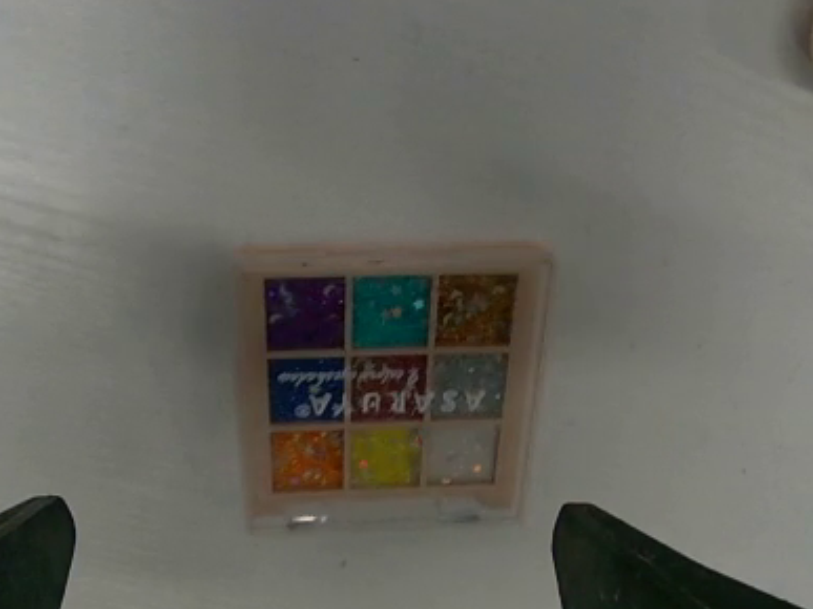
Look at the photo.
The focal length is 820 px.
Q: Determine whether the glitter palette is positioned to the right of the gripper in the frame. Reply YES or NO.
A: YES.
Q: Forward gap along the tool axis between gripper tips and the glitter palette in cm?
A: Roughly 5.0 centimeters.
